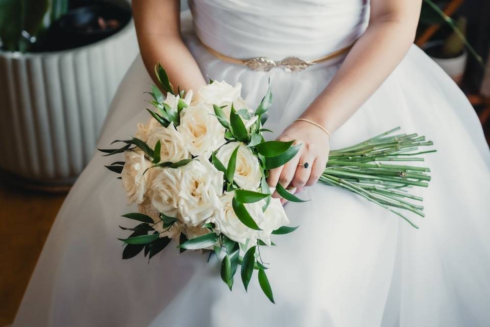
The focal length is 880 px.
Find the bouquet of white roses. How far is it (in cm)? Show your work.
Position in the image: (229, 177)
Edge pixels: (107, 166), (429, 179)
Apparent size = sqrt((429 - 107)^2 + (179 - 166)^2) = 322 px
Real size: about 49.2 cm
Depth = focal length * real size / apparent size = 880 * 49.2 / 322 = 134.5 cm
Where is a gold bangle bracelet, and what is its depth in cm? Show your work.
Position in the image: (315, 124)
Edge pixels: (298, 118), (329, 133)
Apparent size = sqrt((329 - 298)^2 + (133 - 118)^2) = 34 px
Real size: about 6.1 cm
Depth = focal length * real size / apparent size = 880 * 6.1 / 34 = 157.9 cm
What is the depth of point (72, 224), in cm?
161.9
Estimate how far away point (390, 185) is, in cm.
155.4
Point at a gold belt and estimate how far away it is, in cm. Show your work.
Position in the image: (284, 63)
Edge pixels: (210, 52), (352, 46)
Apparent size = sqrt((352 - 210)^2 + (52 - 46)^2) = 142 px
Real size: about 26.8 cm
Depth = focal length * real size / apparent size = 880 * 26.8 / 142 = 166.1 cm
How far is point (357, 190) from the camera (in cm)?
152.7
